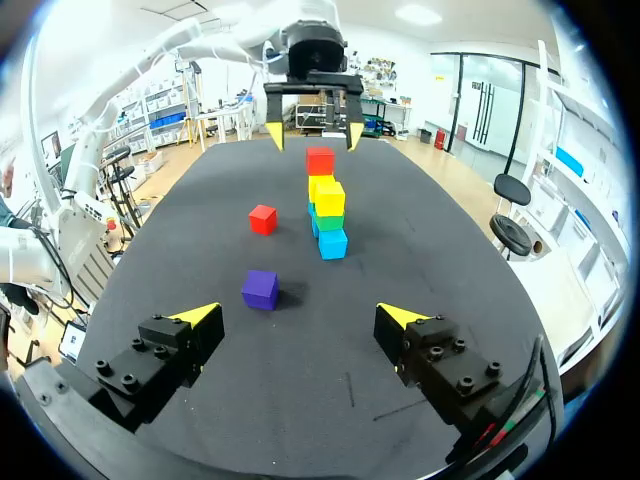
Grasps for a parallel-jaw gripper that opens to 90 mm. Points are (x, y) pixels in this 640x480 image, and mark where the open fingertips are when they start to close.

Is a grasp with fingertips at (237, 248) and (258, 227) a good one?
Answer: No

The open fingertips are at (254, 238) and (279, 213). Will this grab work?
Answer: Yes

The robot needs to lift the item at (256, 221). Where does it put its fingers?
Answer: [[242, 236], [277, 211]]

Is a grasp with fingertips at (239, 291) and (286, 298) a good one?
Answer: Yes

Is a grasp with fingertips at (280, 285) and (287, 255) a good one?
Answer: No

